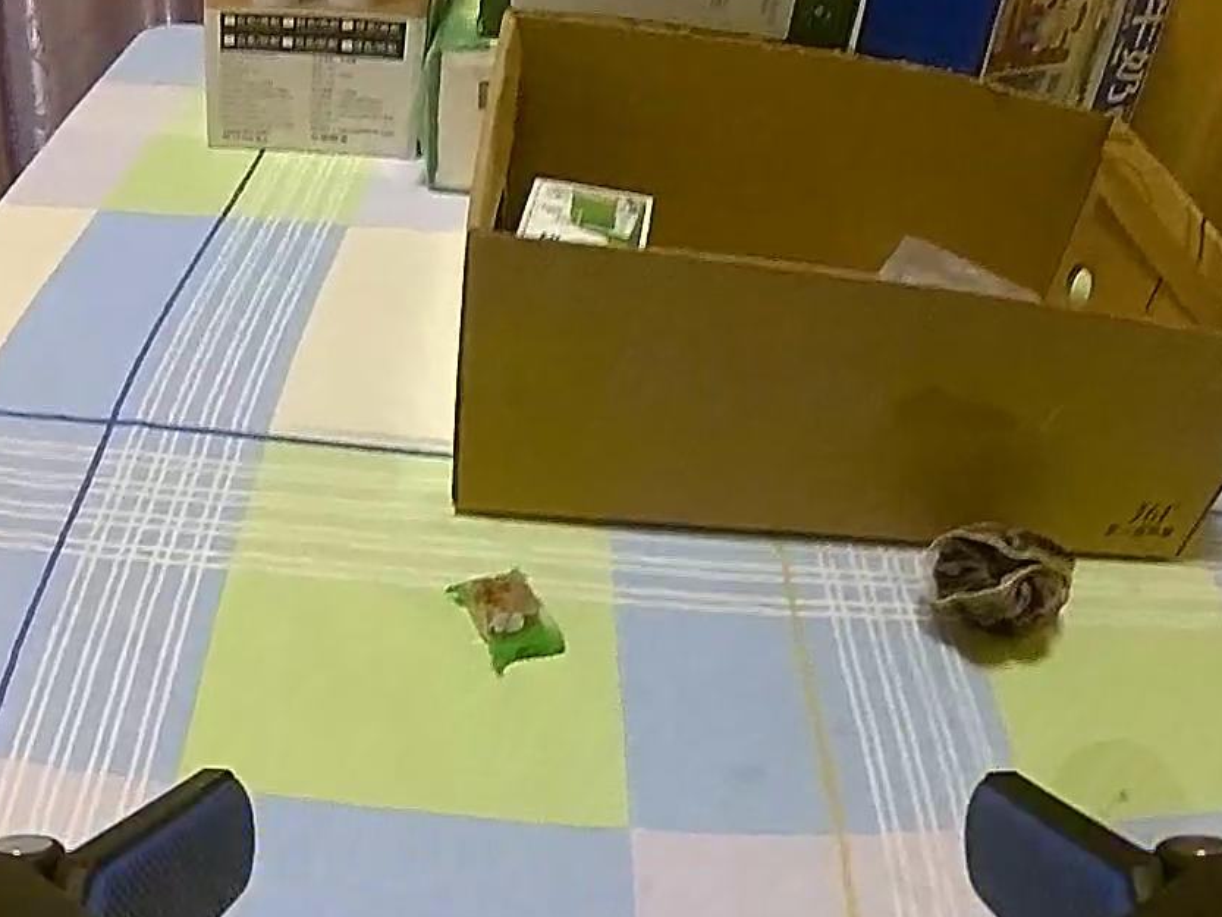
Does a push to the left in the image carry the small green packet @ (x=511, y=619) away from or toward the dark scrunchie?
away from

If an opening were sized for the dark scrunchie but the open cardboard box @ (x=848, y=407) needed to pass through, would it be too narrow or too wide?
too narrow

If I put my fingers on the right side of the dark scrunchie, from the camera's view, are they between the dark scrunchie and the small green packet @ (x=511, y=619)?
no

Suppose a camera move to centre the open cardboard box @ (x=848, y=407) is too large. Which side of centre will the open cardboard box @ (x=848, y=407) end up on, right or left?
left

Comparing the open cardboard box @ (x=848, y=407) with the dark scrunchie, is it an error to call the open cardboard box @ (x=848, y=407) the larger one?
no

